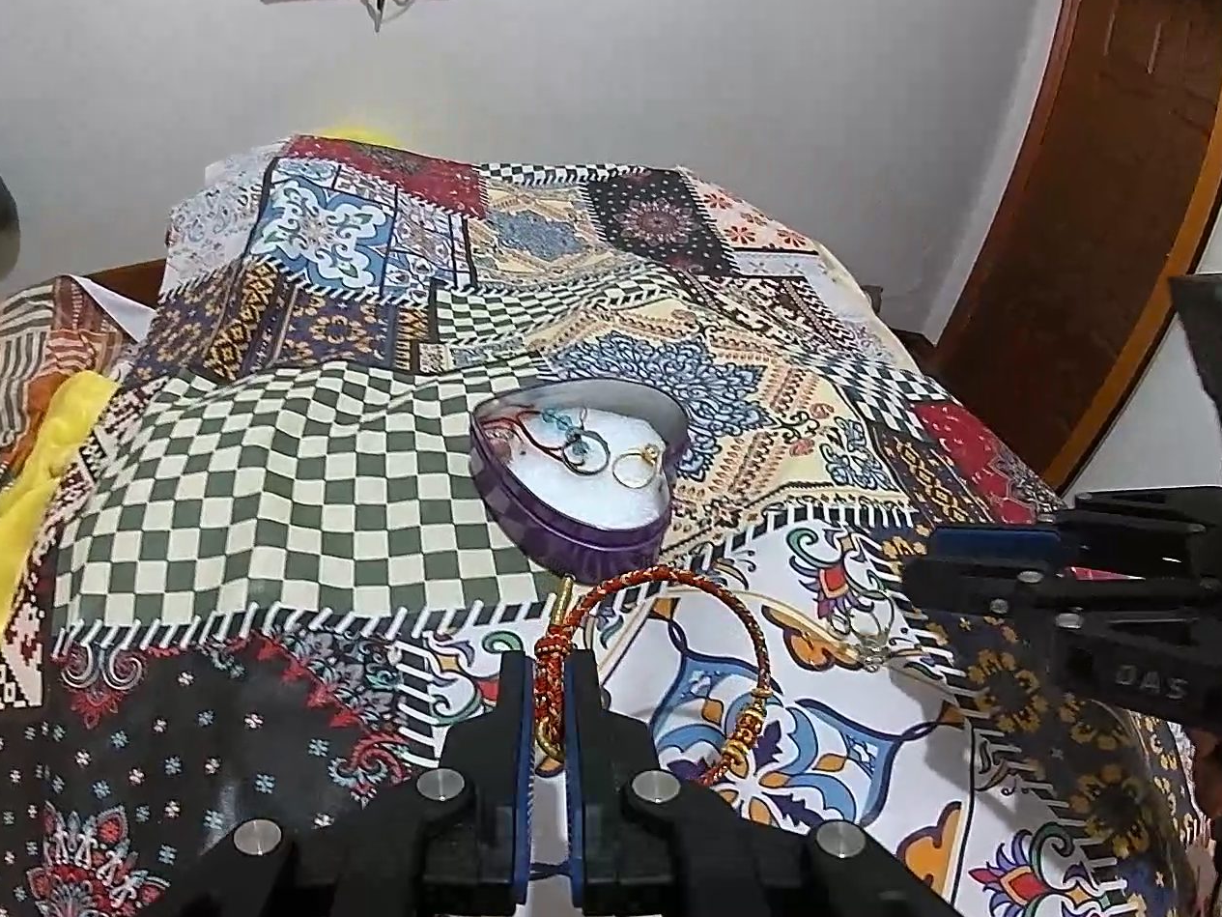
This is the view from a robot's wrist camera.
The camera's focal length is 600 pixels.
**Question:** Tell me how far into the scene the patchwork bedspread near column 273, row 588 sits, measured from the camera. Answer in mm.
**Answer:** Approximately 218 millimetres

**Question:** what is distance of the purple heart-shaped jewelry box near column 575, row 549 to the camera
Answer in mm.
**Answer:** Approximately 237 millimetres

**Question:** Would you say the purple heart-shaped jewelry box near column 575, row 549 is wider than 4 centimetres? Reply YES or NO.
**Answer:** YES

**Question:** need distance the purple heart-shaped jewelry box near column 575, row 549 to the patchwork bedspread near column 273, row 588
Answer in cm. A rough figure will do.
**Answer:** Approximately 12 centimetres

